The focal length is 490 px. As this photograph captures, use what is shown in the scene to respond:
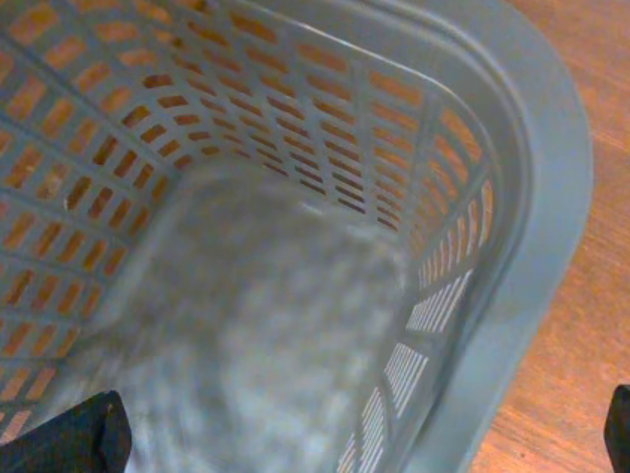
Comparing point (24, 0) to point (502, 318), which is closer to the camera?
point (502, 318)

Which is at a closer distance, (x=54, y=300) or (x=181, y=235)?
(x=54, y=300)

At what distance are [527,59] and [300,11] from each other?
0.290 feet

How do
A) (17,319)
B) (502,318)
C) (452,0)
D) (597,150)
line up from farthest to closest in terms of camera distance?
(597,150)
(17,319)
(452,0)
(502,318)

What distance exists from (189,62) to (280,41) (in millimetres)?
106

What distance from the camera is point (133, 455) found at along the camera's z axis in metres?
0.400

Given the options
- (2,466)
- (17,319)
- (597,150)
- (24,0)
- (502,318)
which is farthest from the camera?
(597,150)

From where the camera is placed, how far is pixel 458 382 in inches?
5.05

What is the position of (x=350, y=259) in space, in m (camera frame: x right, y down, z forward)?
(0.031, 0.019, 0.402)

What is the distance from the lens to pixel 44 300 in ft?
1.251

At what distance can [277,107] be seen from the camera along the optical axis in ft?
0.978

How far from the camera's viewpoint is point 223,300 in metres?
0.415

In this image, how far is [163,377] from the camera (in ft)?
1.343

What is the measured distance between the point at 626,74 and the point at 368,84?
0.356 metres

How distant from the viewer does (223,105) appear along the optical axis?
333 millimetres

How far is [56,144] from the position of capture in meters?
0.320

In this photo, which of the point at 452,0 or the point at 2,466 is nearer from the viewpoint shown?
the point at 2,466

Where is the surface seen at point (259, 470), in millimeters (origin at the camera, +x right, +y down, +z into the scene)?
(-42, 181, 378)

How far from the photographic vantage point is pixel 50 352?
0.407m

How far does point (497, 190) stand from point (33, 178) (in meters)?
0.283

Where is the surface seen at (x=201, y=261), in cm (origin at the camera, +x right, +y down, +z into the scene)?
(-9.5, 2.1, 42.6)

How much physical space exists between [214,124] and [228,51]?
13.8 cm

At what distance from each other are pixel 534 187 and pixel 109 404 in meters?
0.119
